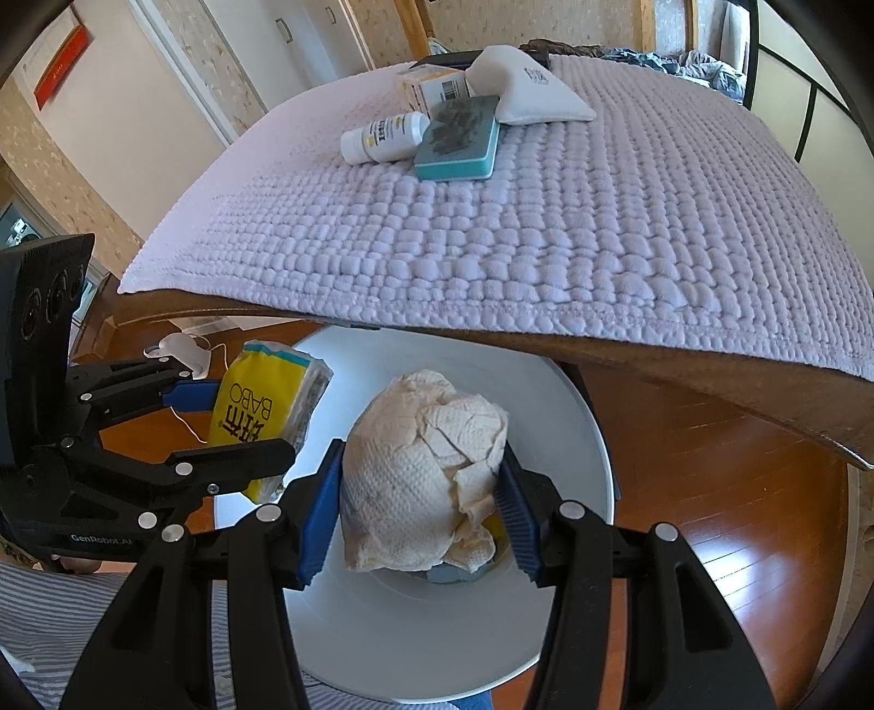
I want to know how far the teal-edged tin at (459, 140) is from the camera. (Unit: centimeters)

16.9

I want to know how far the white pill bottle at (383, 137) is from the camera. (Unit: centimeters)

18.0

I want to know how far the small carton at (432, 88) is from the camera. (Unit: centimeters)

18.5

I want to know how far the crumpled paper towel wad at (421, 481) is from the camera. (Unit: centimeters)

9.7

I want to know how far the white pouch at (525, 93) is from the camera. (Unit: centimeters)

15.9

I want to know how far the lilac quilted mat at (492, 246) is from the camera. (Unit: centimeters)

14.9

